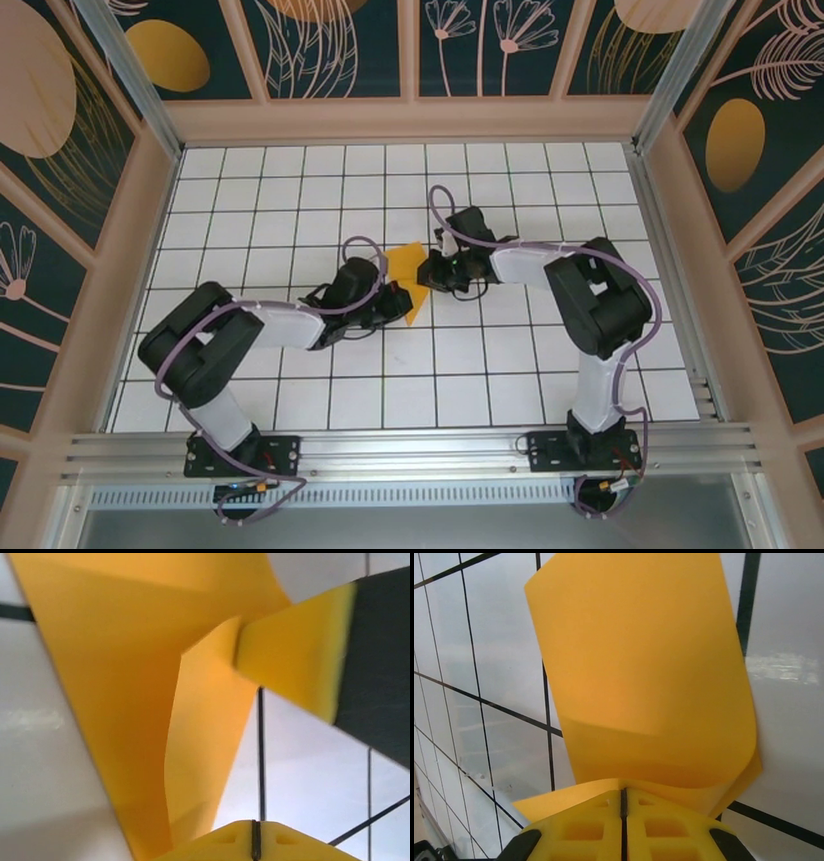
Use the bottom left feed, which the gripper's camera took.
- lateral and vertical gripper move to the paper seen at x=128, y=629: 3.7 cm to the left, 4.8 cm up
- the paper seen at x=128, y=629 forward distance from tips along the gripper's axis: 3.3 cm
